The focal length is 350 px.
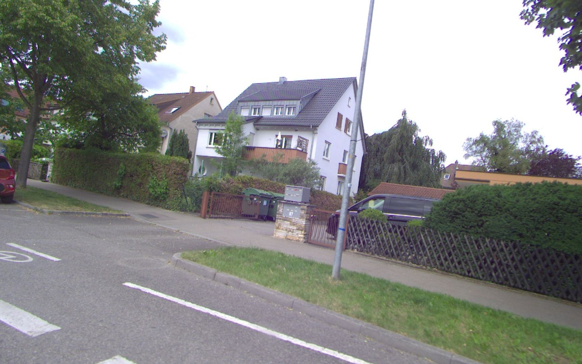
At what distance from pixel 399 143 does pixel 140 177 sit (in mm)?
27895

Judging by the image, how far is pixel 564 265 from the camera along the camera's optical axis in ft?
22.0

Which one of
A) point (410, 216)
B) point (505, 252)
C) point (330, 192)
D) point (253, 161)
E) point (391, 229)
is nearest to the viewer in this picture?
point (505, 252)

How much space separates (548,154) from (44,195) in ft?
124

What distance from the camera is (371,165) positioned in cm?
3720

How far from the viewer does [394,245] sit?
351 inches

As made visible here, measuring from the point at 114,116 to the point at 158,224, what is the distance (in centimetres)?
996

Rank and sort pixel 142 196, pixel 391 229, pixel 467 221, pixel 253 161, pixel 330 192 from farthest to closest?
pixel 330 192 → pixel 253 161 → pixel 142 196 → pixel 391 229 → pixel 467 221

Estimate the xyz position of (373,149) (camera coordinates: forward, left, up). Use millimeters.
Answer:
(37381, -8921, 3392)

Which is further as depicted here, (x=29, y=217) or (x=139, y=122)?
(x=139, y=122)

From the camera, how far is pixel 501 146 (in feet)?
106

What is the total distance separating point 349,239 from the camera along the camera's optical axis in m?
9.29

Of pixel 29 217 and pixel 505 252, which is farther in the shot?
pixel 29 217

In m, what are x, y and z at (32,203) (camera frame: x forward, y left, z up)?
(11.16, 8.12, -0.67)

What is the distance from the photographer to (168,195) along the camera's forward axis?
14087 millimetres

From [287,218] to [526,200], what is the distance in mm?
6129

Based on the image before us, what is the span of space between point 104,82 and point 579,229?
1511cm

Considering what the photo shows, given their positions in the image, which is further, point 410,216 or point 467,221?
point 410,216

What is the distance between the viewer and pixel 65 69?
1217 cm

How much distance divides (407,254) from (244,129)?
71.2 ft

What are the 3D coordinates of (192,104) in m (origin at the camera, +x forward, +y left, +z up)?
(39.15, 10.84, 8.28)

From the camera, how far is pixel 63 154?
1988cm

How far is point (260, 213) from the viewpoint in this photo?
54.5ft
